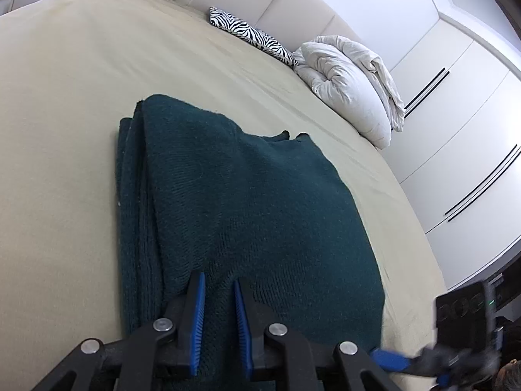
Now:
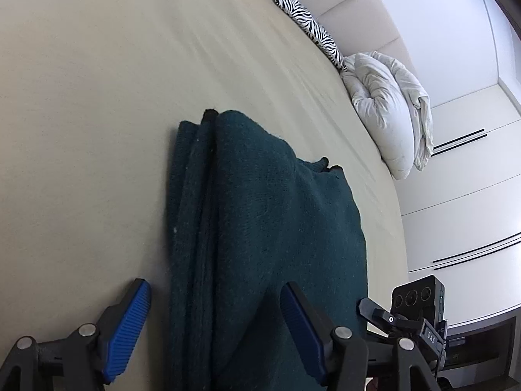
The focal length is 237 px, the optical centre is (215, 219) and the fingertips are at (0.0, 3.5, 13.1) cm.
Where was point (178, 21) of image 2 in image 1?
[112, 55]
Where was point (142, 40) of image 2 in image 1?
[82, 75]
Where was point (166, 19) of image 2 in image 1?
[101, 56]
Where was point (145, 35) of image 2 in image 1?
[85, 71]
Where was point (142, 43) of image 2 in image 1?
[83, 77]
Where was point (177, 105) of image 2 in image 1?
[119, 112]
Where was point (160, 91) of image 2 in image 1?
[102, 106]
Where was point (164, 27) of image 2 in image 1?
[100, 62]
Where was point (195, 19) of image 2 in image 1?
[127, 50]
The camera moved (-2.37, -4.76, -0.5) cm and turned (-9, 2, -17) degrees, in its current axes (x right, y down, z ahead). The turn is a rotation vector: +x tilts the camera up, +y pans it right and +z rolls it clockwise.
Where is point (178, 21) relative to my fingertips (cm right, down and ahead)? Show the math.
In image 1: (112, 55)
Lens distortion: too large to triangulate
Depth: about 17.1 cm
Right of the camera: about -3.6 cm
Down from the camera: about -19.8 cm
From the fingertips = (right, down, depth) - fingertips = (-3.6, -19.8, 17.1) - (0.0, 3.5, 13.1) = (-3.6, -23.3, 4.0) cm
Between the fingers? no
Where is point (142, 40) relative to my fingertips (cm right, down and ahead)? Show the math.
In image 1: (82, 75)
Lens distortion: too large to triangulate
Depth: about 13.8 cm
Right of the camera: about -5.7 cm
Down from the camera: about -13.9 cm
From the fingertips = (right, down, depth) - fingertips = (-5.7, -13.9, 13.8) - (0.0, 3.5, 13.1) = (-5.7, -17.4, 0.7) cm
Between the fingers? no
